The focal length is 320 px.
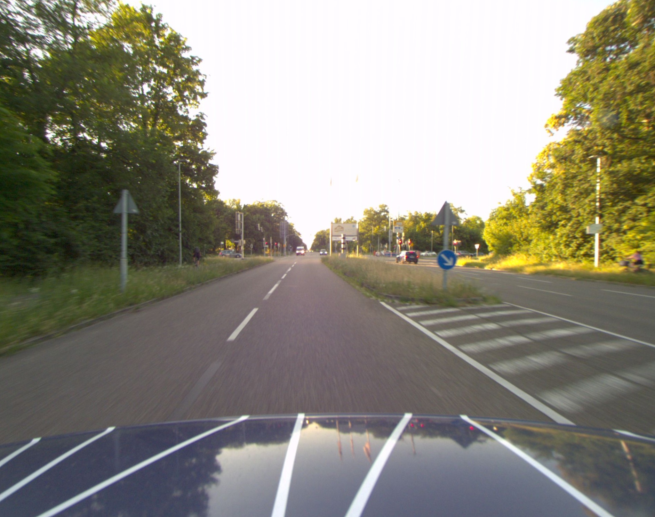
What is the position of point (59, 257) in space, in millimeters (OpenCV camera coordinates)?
(-10518, -43, 11468)

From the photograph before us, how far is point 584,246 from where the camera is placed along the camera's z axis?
2883 centimetres

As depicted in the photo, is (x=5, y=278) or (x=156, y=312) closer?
(x=156, y=312)

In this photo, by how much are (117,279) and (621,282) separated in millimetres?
23563

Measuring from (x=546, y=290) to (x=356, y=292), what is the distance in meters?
8.59

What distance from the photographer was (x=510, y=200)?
158 ft

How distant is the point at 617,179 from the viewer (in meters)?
24.1

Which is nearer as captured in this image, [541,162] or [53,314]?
[53,314]

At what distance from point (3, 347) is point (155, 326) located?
8.54 ft

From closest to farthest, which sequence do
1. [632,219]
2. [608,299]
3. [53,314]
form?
[53,314]
[608,299]
[632,219]

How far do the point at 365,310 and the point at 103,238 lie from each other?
521 inches

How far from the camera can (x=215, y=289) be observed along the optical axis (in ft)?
44.2

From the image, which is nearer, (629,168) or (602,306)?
(602,306)

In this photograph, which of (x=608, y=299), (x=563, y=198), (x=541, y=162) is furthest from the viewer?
(x=541, y=162)

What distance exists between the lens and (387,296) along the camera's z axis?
10168 millimetres

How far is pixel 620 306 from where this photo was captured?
10.8 metres

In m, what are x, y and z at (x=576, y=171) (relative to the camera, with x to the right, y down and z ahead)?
(20.52, -7.29, 28.31)

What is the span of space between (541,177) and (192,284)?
3287 cm

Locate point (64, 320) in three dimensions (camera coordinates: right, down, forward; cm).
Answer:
(-553, 129, 616)

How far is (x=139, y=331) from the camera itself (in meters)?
6.54

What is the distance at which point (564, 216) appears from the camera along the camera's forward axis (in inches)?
1129

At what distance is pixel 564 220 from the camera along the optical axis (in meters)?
29.2

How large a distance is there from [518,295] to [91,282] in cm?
1381
